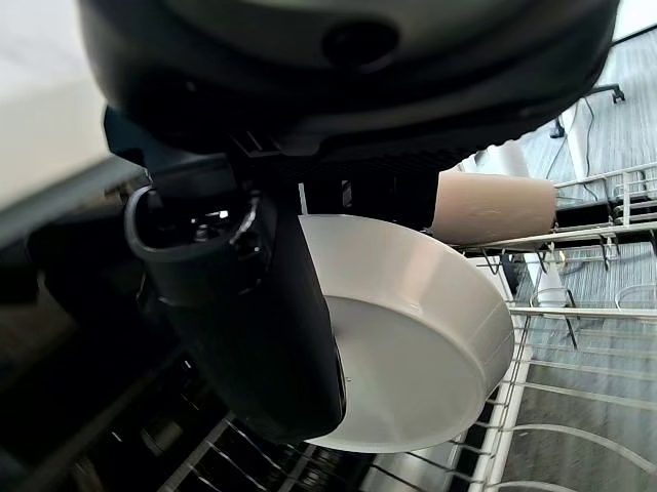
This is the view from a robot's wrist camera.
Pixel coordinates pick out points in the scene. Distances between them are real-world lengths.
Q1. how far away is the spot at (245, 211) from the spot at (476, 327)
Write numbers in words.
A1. one hundred two millimetres

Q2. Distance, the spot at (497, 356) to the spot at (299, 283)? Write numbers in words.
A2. one hundred eight millimetres

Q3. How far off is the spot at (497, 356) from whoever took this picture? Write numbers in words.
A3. one hundred thirty-two millimetres

